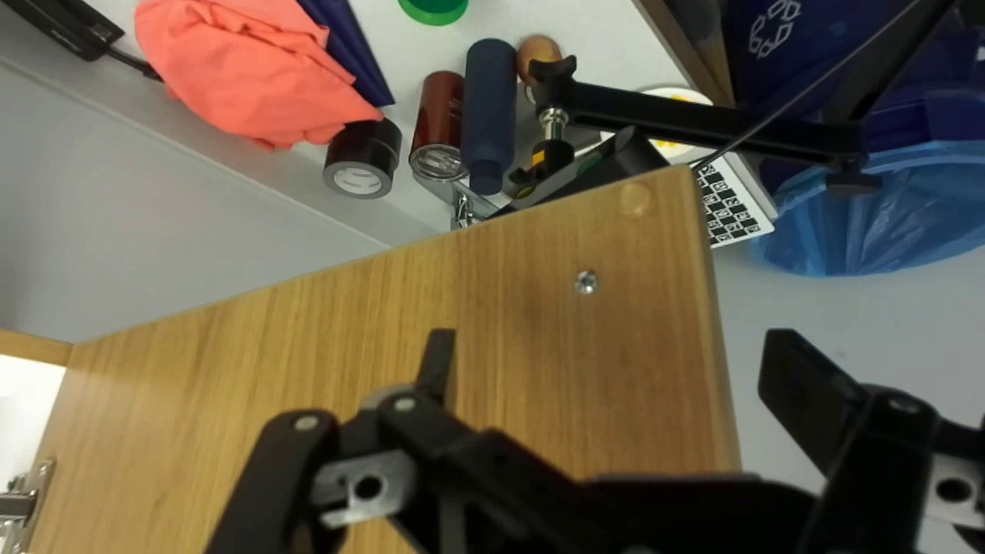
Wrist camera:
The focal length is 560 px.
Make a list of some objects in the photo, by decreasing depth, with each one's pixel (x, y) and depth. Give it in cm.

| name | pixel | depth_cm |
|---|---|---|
| checkered calibration board | [732, 215] | 113.8 |
| blue trash bin | [925, 138] | 105.9 |
| black tape roll | [362, 161] | 90.5 |
| red metal can | [435, 152] | 78.7 |
| orange cloth | [262, 71] | 77.4 |
| dark blue fabric | [347, 44] | 77.0 |
| brown wooden ball | [541, 48] | 74.9 |
| dark blue bottle | [489, 106] | 73.6 |

